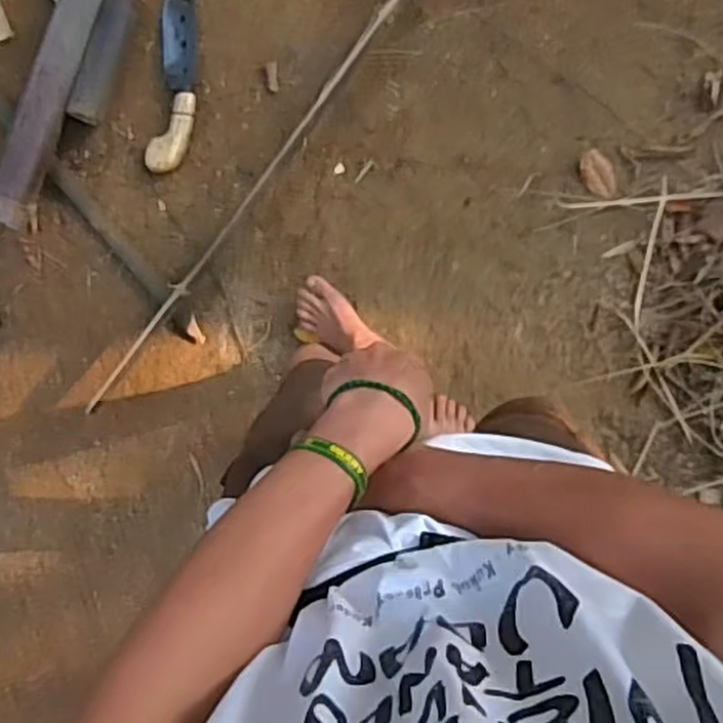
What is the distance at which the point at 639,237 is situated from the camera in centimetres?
140.5

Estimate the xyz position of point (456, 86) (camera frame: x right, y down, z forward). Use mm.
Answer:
(175, -517, 1459)

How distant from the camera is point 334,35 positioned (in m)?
1.477

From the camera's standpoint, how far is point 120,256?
4.942 ft

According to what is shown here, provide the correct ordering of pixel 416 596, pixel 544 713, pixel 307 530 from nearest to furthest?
pixel 544 713 < pixel 416 596 < pixel 307 530

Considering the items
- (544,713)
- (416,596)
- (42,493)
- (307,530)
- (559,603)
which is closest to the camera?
(544,713)

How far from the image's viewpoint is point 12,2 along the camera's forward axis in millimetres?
1548

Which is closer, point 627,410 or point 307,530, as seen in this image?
point 307,530

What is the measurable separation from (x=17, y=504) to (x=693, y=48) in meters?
1.560

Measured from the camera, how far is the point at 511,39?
1450 mm

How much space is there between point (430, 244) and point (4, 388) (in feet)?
2.980

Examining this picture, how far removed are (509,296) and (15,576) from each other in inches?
45.23

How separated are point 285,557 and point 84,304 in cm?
121.6

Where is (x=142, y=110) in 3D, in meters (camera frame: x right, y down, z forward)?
(-0.444, -0.506, 1.528)

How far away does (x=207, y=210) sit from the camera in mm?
1493

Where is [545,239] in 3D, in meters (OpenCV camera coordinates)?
(0.333, -0.225, 1.436)

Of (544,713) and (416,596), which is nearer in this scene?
(544,713)

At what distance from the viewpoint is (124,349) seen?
149.5 cm

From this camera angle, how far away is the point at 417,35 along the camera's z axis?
4.790ft

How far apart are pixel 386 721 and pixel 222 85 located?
1.403 m

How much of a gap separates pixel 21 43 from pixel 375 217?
828 mm

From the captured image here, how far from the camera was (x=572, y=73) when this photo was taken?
143.2 cm
